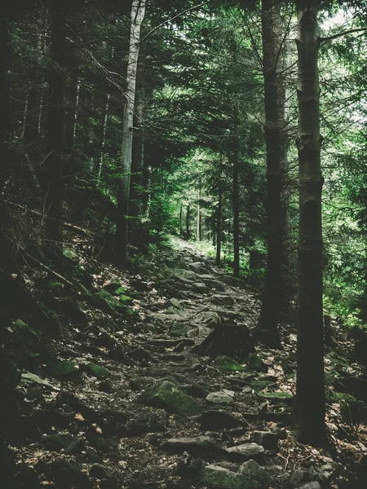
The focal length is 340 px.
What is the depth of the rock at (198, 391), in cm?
507.0
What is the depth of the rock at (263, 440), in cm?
381.4
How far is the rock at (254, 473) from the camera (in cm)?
325.2
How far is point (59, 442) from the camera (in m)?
3.230
